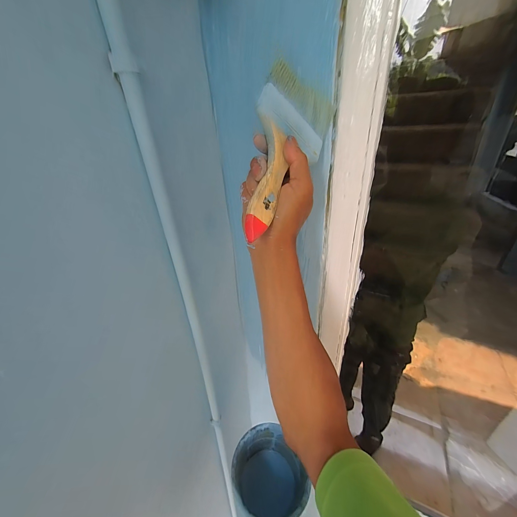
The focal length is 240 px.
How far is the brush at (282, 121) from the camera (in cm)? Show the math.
Edges: (306, 84), (247, 243)
Actual span across the view ≈ 17.7 cm
Span in pixels = √((306 − 247)² + (243 − 84)²) = 170 px
Depth = focal length × actual span / span in pixels = 240 × 17.7 / 170 = 25.0 cm
